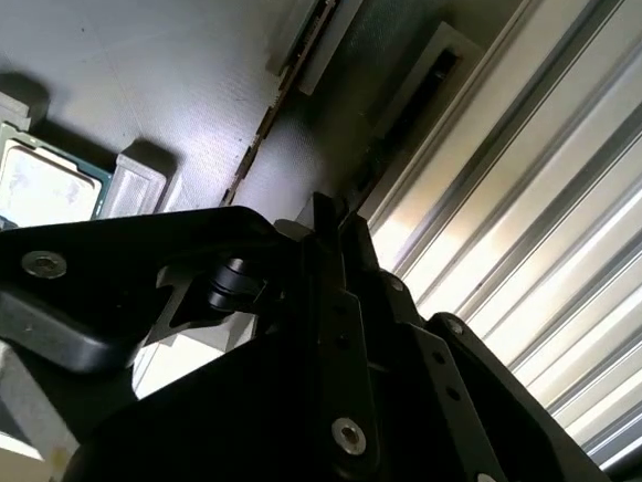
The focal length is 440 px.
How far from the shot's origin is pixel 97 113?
0.484ft

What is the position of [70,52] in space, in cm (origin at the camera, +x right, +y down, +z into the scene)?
(-8.1, -6.1, 13.8)

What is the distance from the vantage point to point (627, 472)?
0.26 meters

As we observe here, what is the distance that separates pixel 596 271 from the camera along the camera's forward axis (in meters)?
0.19

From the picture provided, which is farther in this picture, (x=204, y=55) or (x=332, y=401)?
(x=204, y=55)

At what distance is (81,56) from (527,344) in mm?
218

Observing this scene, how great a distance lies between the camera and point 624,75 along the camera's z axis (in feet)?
0.49

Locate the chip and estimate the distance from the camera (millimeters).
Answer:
[38, 188], 147 millimeters

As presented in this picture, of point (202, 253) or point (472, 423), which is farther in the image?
point (202, 253)

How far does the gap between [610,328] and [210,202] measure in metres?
0.19

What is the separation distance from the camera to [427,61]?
0.12 metres

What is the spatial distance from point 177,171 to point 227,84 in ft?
0.12

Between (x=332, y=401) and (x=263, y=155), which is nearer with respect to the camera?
(x=332, y=401)

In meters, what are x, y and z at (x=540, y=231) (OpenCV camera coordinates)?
(0.090, -0.004, 0.179)

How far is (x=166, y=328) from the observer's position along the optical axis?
0.334 ft

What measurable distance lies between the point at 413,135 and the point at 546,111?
0.158ft

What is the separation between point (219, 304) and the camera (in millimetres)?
111

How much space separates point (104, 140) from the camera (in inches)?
5.99
